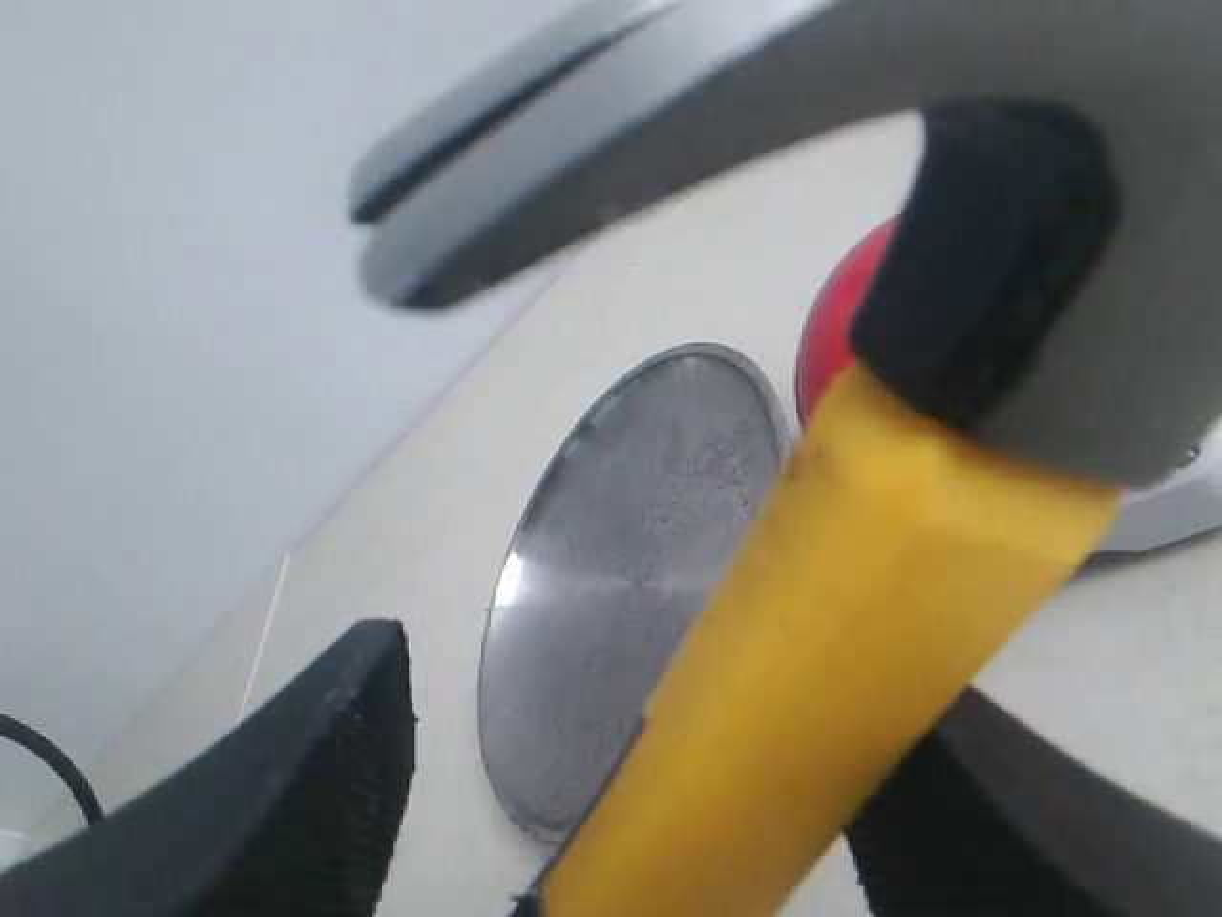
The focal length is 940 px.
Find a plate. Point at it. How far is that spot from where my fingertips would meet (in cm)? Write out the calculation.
Where the fingertips would meet: pixel (619, 686), depth ≈ 12.0 cm
Plate: pixel (611, 595), depth ≈ 39.3 cm
Forward = object depth - fingertip depth = 39.3 - 12.0 = 27.3 cm
Right of the fingertips ≈ 0.0 cm
Down from the fingertips ≈ 3.9 cm
Distance = √(forward² + right² + down²) = √(27.3² + 0.0² + 3.9²) = 27.6 cm
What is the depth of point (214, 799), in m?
0.076
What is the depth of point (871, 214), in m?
0.359
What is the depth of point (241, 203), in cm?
53.7
